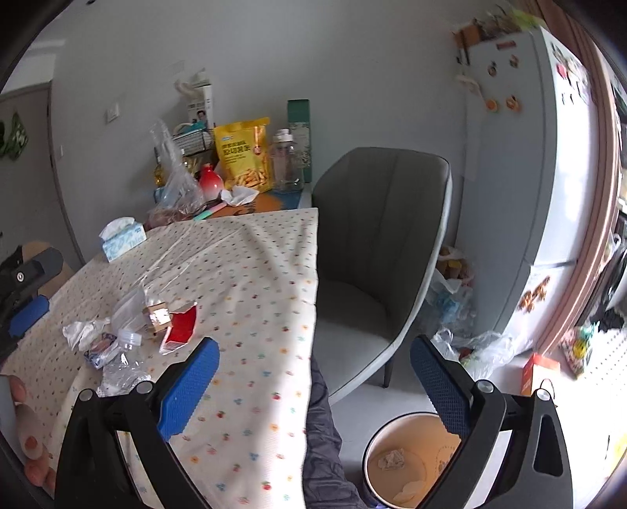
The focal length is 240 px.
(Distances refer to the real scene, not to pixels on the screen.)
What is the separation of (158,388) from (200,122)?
1045 millimetres

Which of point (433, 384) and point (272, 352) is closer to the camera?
point (433, 384)

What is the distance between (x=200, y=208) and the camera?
709 mm

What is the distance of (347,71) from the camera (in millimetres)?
748

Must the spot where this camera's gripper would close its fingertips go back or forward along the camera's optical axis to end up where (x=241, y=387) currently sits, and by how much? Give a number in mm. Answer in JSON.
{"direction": "forward", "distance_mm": 78}

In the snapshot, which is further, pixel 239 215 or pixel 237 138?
pixel 237 138

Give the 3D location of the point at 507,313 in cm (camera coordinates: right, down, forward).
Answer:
(76.9, 17.8, 71.2)

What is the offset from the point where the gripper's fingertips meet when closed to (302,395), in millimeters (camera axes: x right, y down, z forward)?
(-12, 90, 87)

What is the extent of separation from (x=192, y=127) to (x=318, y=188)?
60.6 centimetres

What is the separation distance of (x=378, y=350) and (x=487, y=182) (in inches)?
31.68

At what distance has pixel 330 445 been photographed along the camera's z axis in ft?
0.967

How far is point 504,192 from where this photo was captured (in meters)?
0.663

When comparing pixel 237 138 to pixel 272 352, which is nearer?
pixel 272 352

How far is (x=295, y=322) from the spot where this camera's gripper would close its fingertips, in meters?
0.158

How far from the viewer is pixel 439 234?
1.544 feet

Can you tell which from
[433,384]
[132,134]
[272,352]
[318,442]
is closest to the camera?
[433,384]

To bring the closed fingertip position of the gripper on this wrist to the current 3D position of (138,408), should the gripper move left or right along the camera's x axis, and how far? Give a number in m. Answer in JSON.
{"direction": "left", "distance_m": 0.056}

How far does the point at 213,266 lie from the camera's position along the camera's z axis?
411mm

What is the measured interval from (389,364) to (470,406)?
0.856 m

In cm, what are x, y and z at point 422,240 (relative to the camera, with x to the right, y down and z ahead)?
(25.6, -6.5, 52.1)

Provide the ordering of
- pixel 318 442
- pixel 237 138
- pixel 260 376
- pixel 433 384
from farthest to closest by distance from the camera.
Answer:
1. pixel 237 138
2. pixel 318 442
3. pixel 260 376
4. pixel 433 384

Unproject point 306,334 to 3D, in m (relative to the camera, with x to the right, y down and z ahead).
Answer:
(-0.008, 0.077, 0.276)

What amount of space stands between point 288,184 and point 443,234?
1.805ft

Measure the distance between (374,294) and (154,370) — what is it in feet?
2.167

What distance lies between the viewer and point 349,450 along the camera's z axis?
69.0cm

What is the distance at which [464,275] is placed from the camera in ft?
3.178

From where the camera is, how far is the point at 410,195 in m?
0.584
